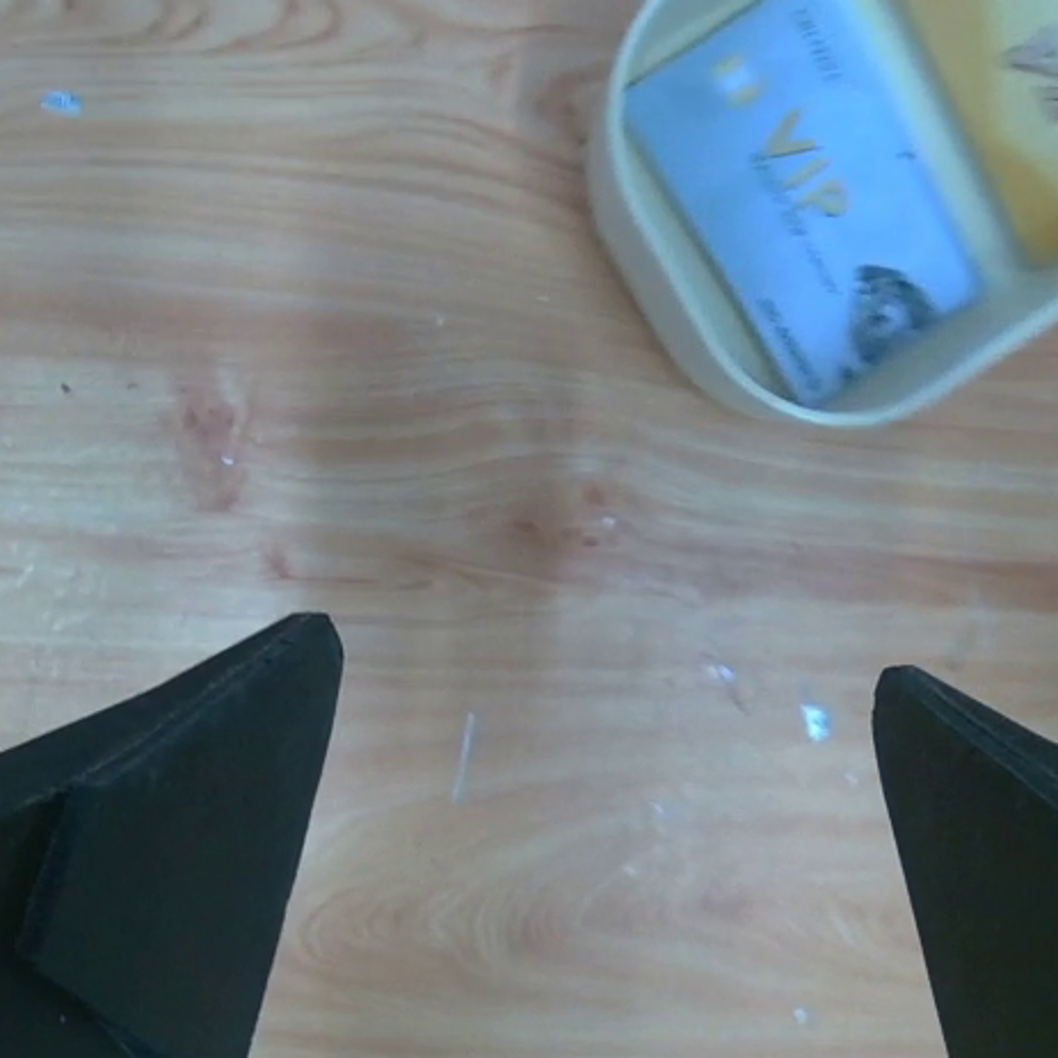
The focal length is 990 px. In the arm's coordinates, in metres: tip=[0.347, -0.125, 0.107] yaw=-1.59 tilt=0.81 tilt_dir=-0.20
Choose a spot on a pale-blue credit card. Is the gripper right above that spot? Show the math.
Pale-blue credit card: pixel (762, 115)
Spot straight below the gripper: (524, 600)
Offset right in the image ≈ 0.053 m
Offset up in the image ≈ 0.117 m
Image right, in the arm's axes = (cos(yaw), sin(yaw)) = (cos(-1.59), sin(-1.59)) = (-0.019, -1.000)
Image up, in the arm's axes = (-sin(yaw), cos(yaw)) = (1.000, -0.019)
Move = offset right × image right + offset up × image up = 0.053 × (-0.019, -1.000) + 0.117 × (1.000, -0.019) = (0.116, -0.055) m
Goal = tip + move = (0.347, -0.125) + (0.116, -0.055) = (0.463, -0.180) m
Distance to move = √(0.116² + (-0.055)²) = 0.128 m
Lined up (within 0.02 m)? 0.128 ≥ 0.02, so no
